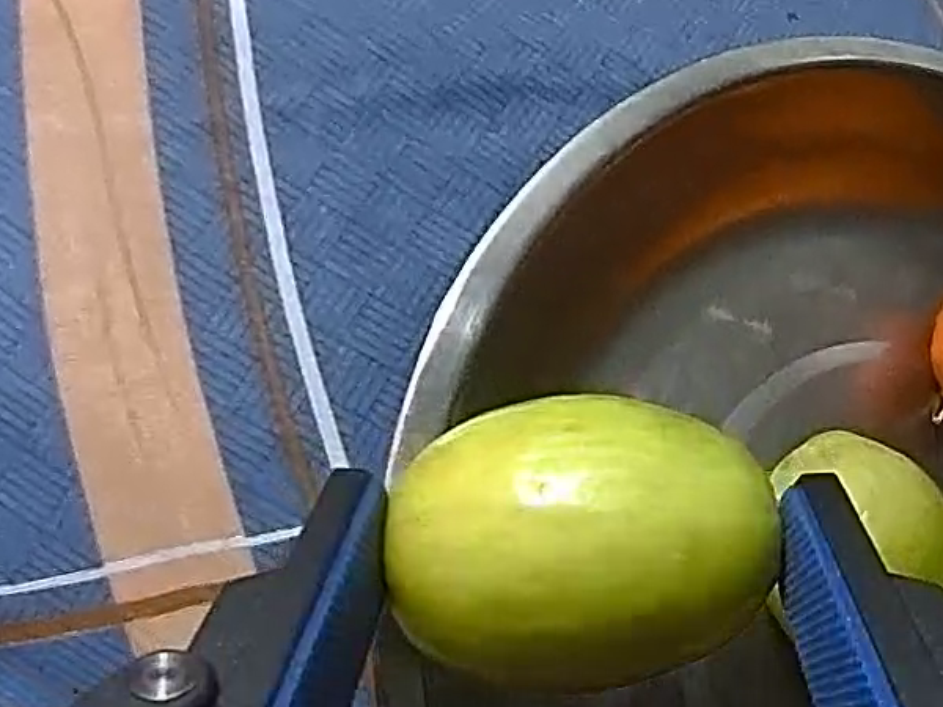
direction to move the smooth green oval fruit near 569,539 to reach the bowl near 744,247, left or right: right
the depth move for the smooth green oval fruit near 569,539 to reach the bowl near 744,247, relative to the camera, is farther
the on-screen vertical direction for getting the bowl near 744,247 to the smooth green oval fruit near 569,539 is down
